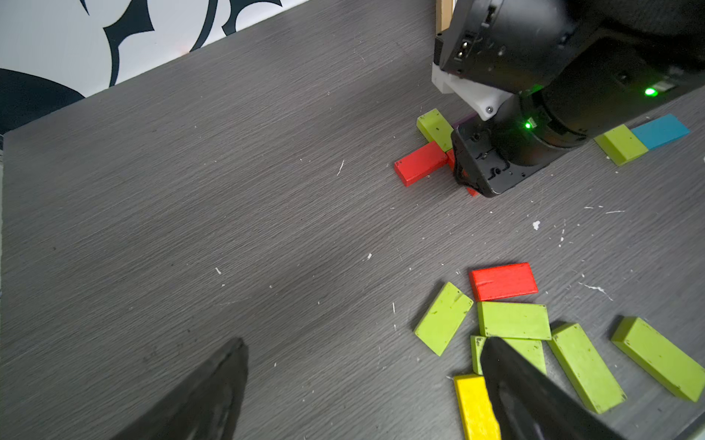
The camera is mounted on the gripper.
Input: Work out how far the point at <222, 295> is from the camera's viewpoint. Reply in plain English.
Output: The point at <222, 295> is at a depth of 11.3 in.
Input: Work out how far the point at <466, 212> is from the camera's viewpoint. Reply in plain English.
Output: The point at <466, 212> is at a depth of 11.3 in.
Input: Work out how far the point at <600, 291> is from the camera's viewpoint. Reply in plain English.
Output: The point at <600, 291> is at a depth of 9.7 in.
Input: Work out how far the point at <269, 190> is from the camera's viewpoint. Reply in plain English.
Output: The point at <269, 190> is at a depth of 12.9 in.
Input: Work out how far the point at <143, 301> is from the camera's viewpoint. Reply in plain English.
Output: The point at <143, 301> is at a depth of 11.7 in.
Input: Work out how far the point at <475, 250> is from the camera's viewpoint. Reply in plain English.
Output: The point at <475, 250> is at a depth of 10.8 in.
